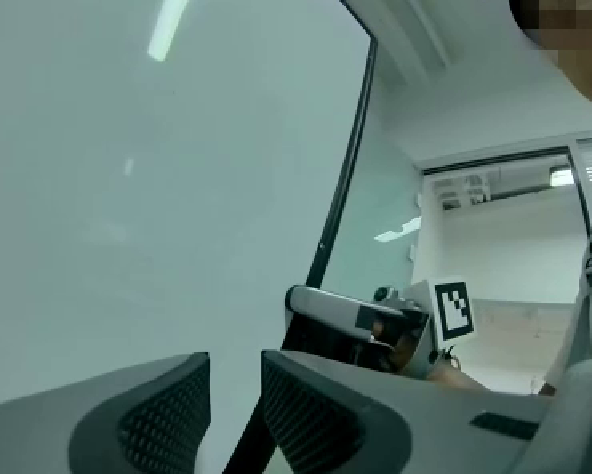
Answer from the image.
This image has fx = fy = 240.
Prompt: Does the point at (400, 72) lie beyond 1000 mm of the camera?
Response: Yes.

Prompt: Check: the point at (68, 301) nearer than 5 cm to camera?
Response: No.

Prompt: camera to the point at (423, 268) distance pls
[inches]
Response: 85.3 in.

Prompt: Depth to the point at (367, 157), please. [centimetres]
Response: 115.0 cm.

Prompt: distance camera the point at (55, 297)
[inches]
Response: 4.5 in.

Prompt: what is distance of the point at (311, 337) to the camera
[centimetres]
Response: 25.2 cm.

